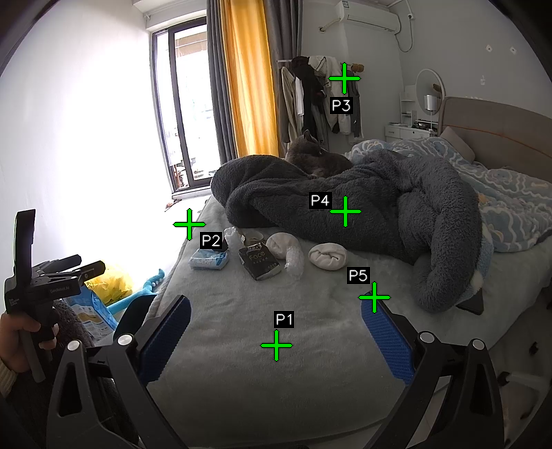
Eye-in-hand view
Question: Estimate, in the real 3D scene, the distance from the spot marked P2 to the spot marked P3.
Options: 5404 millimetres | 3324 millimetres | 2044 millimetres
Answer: 2044 millimetres

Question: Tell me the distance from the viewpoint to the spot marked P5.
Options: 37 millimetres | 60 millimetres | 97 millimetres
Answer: 97 millimetres

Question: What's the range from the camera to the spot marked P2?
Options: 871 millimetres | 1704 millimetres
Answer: 1704 millimetres

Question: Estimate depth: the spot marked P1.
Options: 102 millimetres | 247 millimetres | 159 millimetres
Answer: 247 millimetres

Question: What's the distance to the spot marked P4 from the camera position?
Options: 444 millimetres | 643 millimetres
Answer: 444 millimetres

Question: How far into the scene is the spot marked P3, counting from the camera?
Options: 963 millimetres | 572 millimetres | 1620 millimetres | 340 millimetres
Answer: 1620 millimetres

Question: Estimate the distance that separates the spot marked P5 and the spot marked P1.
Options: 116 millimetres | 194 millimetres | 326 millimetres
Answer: 194 millimetres

